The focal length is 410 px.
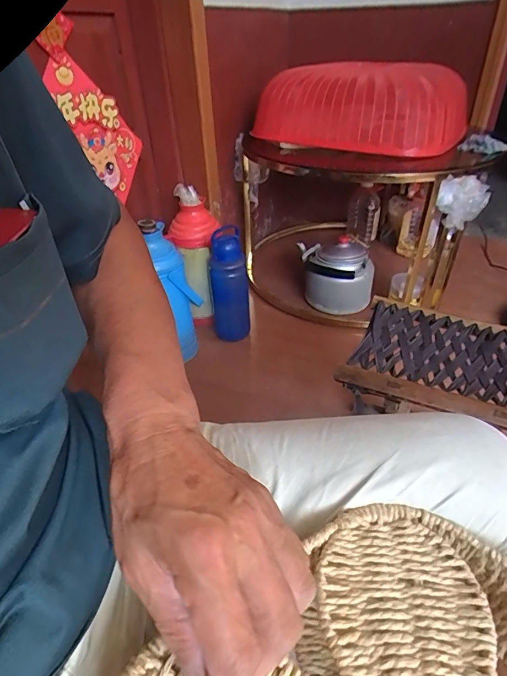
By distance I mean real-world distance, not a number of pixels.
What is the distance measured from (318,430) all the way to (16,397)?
0.774ft

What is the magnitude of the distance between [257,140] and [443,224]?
55.0 cm

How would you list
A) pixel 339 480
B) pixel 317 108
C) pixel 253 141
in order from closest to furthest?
1. pixel 339 480
2. pixel 317 108
3. pixel 253 141

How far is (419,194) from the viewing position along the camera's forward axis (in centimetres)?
141.1

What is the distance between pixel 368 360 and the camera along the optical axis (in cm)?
65.7

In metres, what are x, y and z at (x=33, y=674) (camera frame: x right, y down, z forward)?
(-0.117, 0.180, 0.220)

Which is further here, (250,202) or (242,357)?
(250,202)

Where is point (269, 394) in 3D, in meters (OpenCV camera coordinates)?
(0.044, 0.152, 1.102)

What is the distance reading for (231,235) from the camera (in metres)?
1.041

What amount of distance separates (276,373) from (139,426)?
900 mm

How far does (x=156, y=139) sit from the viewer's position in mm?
1095

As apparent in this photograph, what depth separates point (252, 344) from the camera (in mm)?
1236

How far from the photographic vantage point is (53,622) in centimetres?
23.2

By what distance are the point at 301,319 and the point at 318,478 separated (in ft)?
3.220

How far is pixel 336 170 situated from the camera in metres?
1.031

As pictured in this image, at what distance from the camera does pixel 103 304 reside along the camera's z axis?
31.3 centimetres

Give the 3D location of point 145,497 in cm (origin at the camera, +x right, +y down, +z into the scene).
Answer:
(-5.7, 8.4, 21.6)

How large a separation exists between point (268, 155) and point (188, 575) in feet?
3.656

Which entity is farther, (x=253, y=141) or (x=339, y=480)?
(x=253, y=141)

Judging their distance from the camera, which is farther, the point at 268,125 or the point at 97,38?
the point at 268,125

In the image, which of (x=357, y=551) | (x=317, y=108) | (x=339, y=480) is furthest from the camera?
(x=317, y=108)

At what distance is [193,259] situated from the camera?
115.3cm
